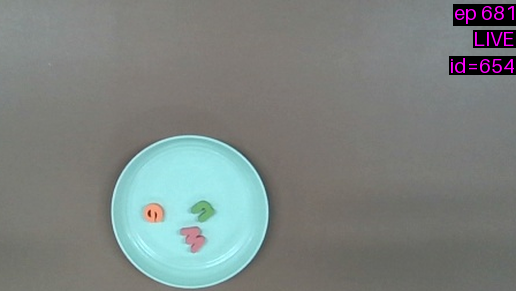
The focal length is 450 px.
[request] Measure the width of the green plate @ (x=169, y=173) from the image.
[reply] I'd put it at 20.0 cm.
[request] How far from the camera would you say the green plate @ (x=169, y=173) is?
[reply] I'd estimate 57.5 cm.
